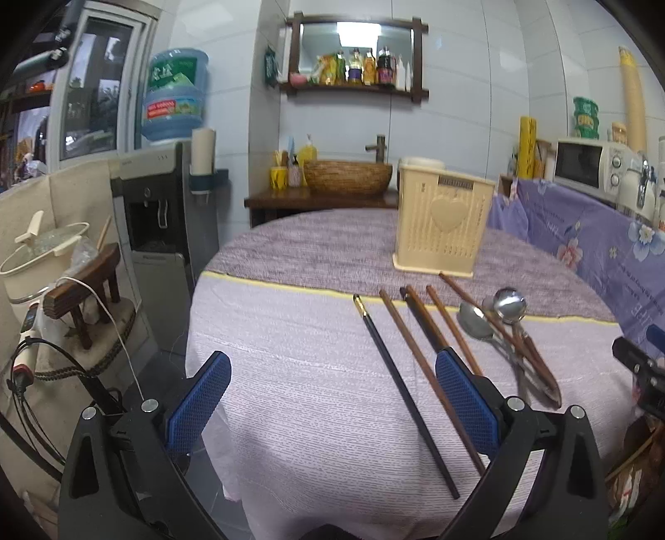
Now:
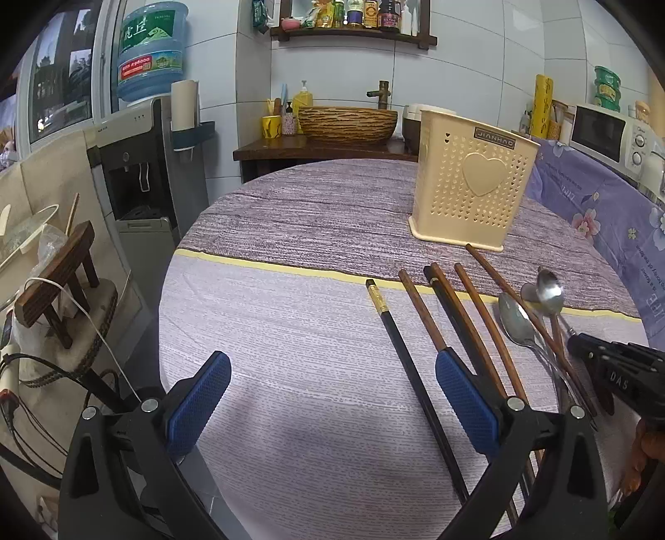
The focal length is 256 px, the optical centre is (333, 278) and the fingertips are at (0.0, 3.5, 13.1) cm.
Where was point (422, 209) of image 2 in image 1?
[400, 245]
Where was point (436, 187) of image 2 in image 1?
[410, 227]
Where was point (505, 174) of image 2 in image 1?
[466, 212]
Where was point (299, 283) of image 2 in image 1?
[302, 297]
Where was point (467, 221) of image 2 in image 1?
[438, 253]
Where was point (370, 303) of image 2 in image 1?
[355, 310]
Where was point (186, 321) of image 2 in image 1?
[215, 318]
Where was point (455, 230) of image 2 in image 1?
[428, 261]
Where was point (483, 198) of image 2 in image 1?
[450, 233]
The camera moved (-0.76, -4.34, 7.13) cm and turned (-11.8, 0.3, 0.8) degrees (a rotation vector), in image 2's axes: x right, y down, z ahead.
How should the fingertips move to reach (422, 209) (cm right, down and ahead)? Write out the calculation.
Match in image 1: (400, 245)
Lens distortion: too large to triangulate
Depth by eye ≈ 27.9 cm
Right of the camera ≈ 10.4 cm
Down from the camera ≈ -8.2 cm
From the fingertips = (right, down, depth) - fingertips = (10.4, -8.2, 27.9) - (0.0, 3.5, 13.1) = (10.4, -11.7, 14.8) cm
Is that point where the fingertips would close? no
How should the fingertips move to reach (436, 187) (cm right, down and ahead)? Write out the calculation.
Match in image 1: (410, 227)
Lens distortion: too large to triangulate
Depth by eye ≈ 25.4 cm
Right of the camera ≈ 11.4 cm
Down from the camera ≈ -10.1 cm
From the fingertips = (right, down, depth) - fingertips = (11.4, -10.1, 25.4) - (0.0, 3.5, 13.1) = (11.4, -13.6, 12.3) cm
Is that point where the fingertips would close? no
